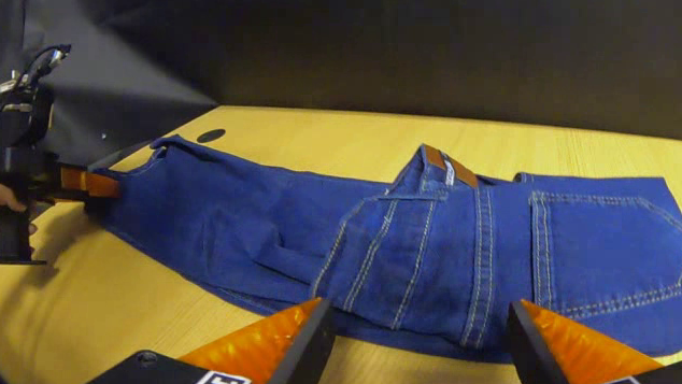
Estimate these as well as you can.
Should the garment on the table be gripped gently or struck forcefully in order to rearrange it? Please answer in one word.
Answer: Gently
Checking: how far is the point at 240,77 from my camera right now?
Answer: 55.4 cm
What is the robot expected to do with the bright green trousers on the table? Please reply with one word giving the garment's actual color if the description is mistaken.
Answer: Blue
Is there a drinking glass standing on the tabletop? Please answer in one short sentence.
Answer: No, there is no drinking glass on the tabletop.
